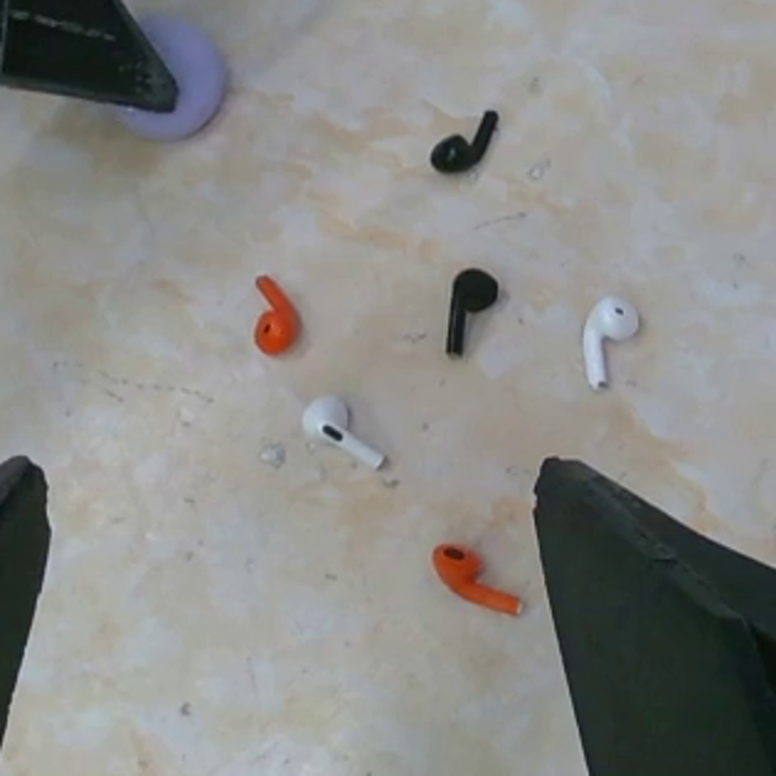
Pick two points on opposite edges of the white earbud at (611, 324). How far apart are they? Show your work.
Physical size ≈ 2.7 cm
Edges: (586, 369), (625, 300)
Apparent size = √((625 − 586)² + (369 − 300)²) = 79 px
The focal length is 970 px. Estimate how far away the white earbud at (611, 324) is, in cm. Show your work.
Depth = focal length × physical size ÷ apparent size = 970 × 2.7 ÷ 79 = 33.2 cm
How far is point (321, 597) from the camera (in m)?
0.323
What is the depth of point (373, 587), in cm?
32.1
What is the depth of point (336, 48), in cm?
40.4
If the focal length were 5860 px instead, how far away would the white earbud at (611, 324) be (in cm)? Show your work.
Depth = focal length × physical size ÷ apparent size = 5860 × 2.7 ÷ 79 = 200.3 cm
